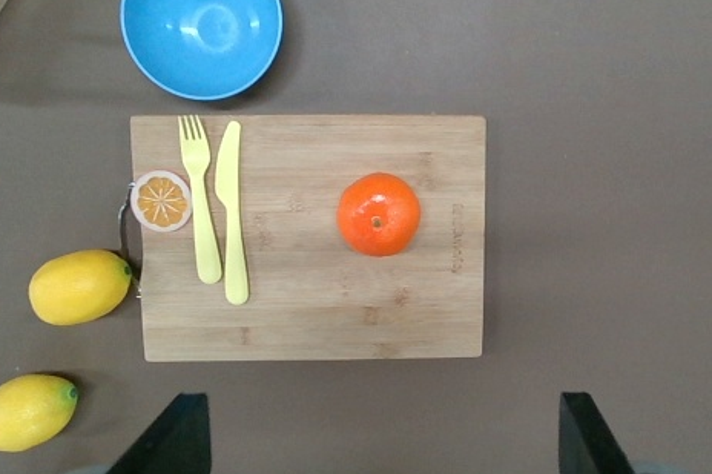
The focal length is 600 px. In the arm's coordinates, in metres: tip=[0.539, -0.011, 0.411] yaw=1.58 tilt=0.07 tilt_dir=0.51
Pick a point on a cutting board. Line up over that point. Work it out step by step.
Cutting board: at (324, 301)
Going straight down, the gripper lands at: (397, 189)
Offset right in the image ≈ -0.074 m
Offset up in the image ≈ -0.114 m
Image right, in the arm's axes = (cos(yaw), sin(yaw)) = (cos(1.58), sin(1.58)) = (-0.009, 1.000)
Image up, in the arm's axes = (-sin(yaw), cos(yaw)) = (-1.000, -0.009)
Move = offset right × image right + offset up × image up = -0.074 × (-0.009, 1.000) + (-0.114) × (-1.000, -0.009) = (0.115, -0.073) m
New position = tip + move = (0.539, -0.011) + (0.115, -0.073) = (0.654, -0.084) m
Distance to move = √(0.115² + (-0.073)²) = 0.136 m
Lined up before moving (within 0.02 m)? 0.136 ≥ 0.02, so no
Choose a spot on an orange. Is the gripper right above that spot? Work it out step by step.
Orange: at (379, 212)
Going straight down, the gripper lands at: (397, 189)
Offset right in the image ≈ -0.016 m
Offset up in the image ≈ -0.017 m
Image right, in the arm's axes = (cos(yaw), sin(yaw)) = (cos(1.58), sin(1.58)) = (-0.009, 1.000)
Image up, in the arm's axes = (-sin(yaw), cos(yaw)) = (-1.000, -0.009)
Move = offset right × image right + offset up × image up = -0.016 × (-0.009, 1.000) + (-0.017) × (-1.000, -0.009) = (0.017, -0.016) m
New position = tip + move = (0.539, -0.011) + (0.017, -0.016) = (0.556, -0.027) m
Distance to move = √(0.017² + (-0.016)²) = 0.023 m
Lined up (within 0.02 m)? 0.023 ≥ 0.02, so no
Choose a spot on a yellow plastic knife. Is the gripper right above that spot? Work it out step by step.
Yellow plastic knife: at (226, 175)
Going straight down, the gripper lands at: (397, 189)
Offset right in the image ≈ -0.159 m
Offset up in the image ≈ 0.011 m
Image right, in the arm's axes = (cos(yaw), sin(yaw)) = (cos(1.58), sin(1.58)) = (-0.009, 1.000)
Image up, in the arm's axes = (-sin(yaw), cos(yaw)) = (-1.000, -0.009)
Move = offset right × image right + offset up × image up = -0.159 × (-0.009, 1.000) + 0.011 × (-1.000, -0.009) = (-0.010, -0.159) m
New position = tip + move = (0.539, -0.011) + (-0.010, -0.159) = (0.529, -0.170) m
Distance to move = √((-0.010)² + (-0.159)²) = 0.159 m
Lined up (within 0.02 m)? 0.159 ≥ 0.02, so no
